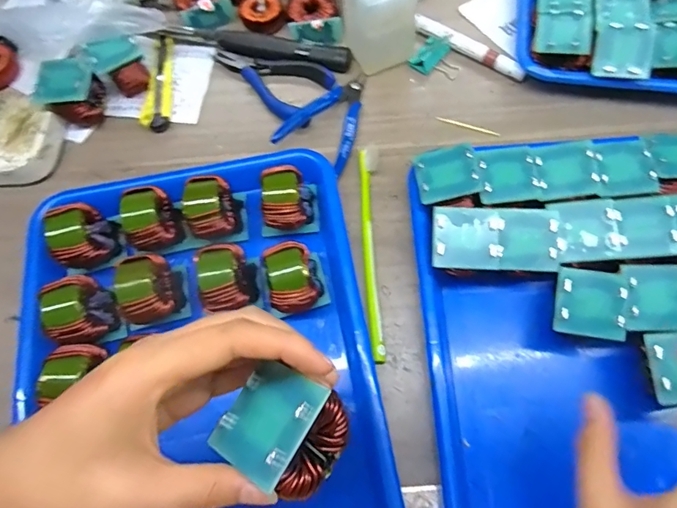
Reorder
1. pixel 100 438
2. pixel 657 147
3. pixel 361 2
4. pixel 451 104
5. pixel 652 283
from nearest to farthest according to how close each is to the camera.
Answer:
pixel 100 438 → pixel 652 283 → pixel 657 147 → pixel 361 2 → pixel 451 104

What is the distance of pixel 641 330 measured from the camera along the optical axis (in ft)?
0.97

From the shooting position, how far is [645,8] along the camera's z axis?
396 mm

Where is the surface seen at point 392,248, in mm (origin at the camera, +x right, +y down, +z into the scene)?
(47, -4, 384)

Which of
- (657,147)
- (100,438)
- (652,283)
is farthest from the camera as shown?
(657,147)

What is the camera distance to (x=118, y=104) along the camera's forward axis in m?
0.46

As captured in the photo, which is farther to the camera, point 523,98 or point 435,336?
point 523,98

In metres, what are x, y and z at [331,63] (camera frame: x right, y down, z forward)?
(-0.005, -0.187, 0.447)

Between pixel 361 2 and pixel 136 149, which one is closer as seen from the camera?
pixel 361 2

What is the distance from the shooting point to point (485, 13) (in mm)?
465

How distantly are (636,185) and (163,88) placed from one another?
43.2 centimetres

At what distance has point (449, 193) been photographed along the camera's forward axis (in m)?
0.34

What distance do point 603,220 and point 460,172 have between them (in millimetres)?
109

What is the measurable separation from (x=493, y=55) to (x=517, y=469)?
1.213 ft

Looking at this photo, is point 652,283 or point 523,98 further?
point 523,98

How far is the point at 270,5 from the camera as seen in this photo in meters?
0.47

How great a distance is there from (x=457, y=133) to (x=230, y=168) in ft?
0.69

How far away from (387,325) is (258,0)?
1.189 feet

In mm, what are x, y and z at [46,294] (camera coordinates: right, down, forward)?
(-204, 29, 333)

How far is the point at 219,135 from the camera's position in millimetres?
439

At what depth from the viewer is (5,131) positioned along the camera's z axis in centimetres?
42.5

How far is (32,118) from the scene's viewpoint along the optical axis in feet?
1.40

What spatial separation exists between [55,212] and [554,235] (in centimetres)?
37.5
